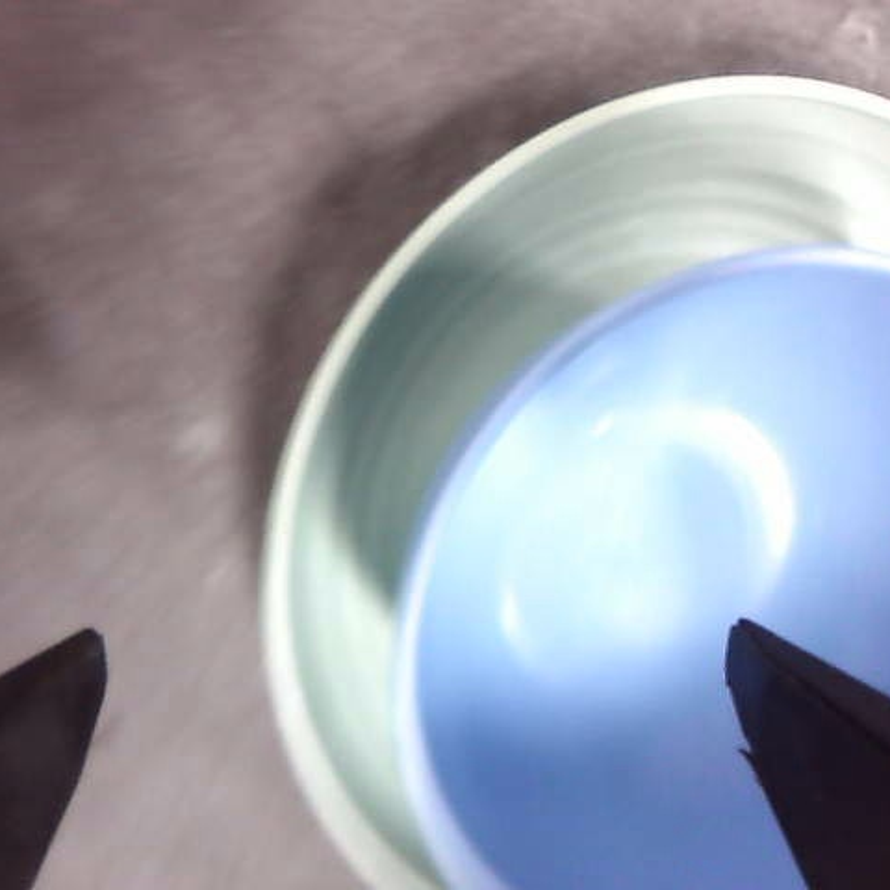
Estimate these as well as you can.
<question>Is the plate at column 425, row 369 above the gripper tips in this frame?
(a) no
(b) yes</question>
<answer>(b)</answer>
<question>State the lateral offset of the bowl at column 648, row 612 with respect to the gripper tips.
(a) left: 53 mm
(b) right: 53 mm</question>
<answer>(b)</answer>
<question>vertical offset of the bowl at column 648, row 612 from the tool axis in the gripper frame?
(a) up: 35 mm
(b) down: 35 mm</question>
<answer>(b)</answer>
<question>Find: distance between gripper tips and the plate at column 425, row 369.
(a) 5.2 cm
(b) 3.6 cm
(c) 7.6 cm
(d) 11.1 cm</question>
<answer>(c)</answer>
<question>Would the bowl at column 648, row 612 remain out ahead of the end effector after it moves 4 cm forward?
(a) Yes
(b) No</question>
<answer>(a)</answer>
